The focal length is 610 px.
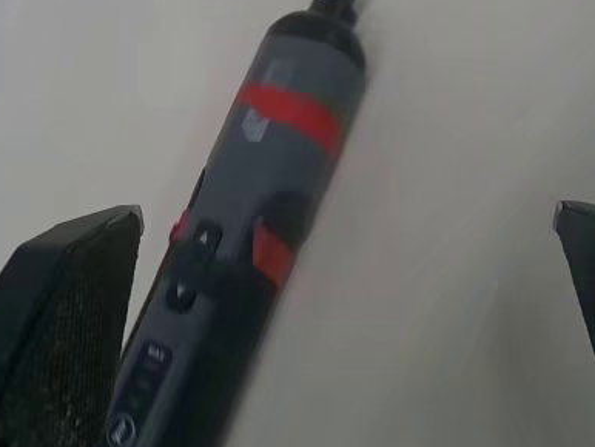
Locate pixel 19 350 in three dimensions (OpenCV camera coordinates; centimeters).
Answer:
(-2.8, 1.3, 6.3)

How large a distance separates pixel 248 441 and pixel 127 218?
83 millimetres

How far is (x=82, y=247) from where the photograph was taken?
0.079 meters

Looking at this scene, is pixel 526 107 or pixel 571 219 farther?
pixel 526 107

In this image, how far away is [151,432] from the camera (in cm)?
14.5

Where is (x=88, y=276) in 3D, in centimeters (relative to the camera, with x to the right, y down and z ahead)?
(-2.6, 0.7, 8.0)

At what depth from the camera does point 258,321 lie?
6.27 inches

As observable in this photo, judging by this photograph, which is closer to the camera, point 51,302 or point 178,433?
point 51,302

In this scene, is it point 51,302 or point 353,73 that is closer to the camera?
point 51,302

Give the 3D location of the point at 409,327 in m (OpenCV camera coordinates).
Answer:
(0.027, 0.024, 0.150)

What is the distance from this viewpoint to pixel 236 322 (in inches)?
6.07

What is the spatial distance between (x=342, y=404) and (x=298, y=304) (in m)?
0.028

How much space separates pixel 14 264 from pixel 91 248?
0.010 metres

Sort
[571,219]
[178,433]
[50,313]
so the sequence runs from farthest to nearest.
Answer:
[178,433] → [571,219] → [50,313]

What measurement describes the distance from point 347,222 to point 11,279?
0.348ft

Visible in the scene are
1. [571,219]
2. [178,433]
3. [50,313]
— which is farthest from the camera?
[178,433]

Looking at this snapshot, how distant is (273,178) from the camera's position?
160 millimetres

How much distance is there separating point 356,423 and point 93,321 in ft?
0.276

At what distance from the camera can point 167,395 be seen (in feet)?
0.482

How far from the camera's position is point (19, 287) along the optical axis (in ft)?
0.229

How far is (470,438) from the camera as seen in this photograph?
0.423ft

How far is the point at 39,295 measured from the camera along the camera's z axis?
68 mm

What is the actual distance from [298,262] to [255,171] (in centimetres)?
2.7
